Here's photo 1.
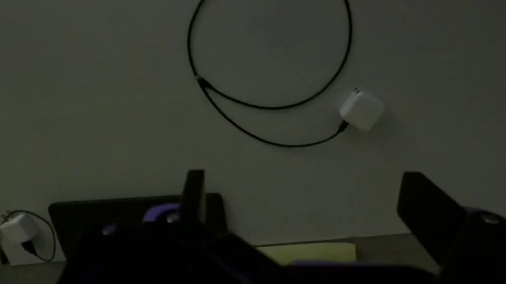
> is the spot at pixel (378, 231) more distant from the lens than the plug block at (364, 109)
yes
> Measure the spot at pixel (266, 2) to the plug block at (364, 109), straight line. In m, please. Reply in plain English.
They're about 0.191 m apart.
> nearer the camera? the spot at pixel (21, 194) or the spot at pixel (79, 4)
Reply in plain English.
The spot at pixel (79, 4).
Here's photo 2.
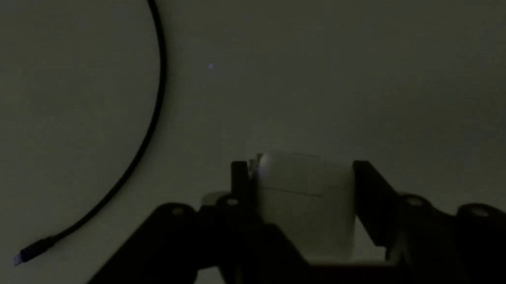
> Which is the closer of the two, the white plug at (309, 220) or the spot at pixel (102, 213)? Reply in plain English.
It looks like the white plug at (309, 220) is nearer.
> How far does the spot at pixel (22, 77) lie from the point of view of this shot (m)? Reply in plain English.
That's 0.197 m.
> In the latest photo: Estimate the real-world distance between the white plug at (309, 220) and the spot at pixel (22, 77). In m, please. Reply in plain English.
About 0.175 m apart.
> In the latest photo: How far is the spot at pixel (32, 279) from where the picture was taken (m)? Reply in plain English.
Roughly 0.223 m.
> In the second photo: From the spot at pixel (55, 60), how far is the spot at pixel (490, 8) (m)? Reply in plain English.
Around 0.239 m.
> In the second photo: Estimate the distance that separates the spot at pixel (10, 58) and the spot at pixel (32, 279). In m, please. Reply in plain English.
It comes to 0.138 m.
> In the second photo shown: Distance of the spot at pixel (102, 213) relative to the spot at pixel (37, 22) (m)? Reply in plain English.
~0.114 m
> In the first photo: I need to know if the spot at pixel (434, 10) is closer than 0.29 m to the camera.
no
